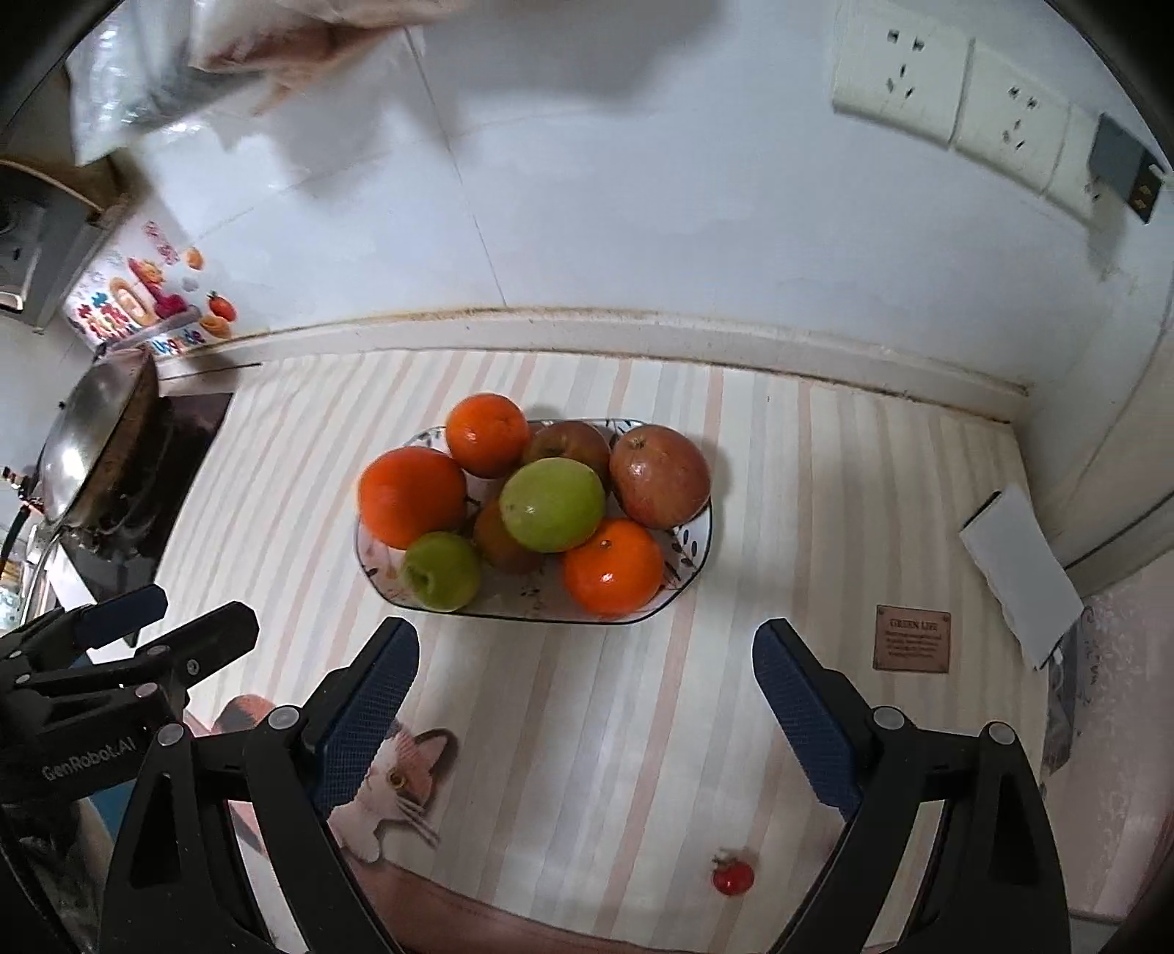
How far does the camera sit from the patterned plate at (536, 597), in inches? around 12.2 inches
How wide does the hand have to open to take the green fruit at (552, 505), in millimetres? around 58 millimetres
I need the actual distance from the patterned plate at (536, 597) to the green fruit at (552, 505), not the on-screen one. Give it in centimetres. around 9.3 centimetres
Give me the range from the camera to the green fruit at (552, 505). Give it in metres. around 0.244 metres
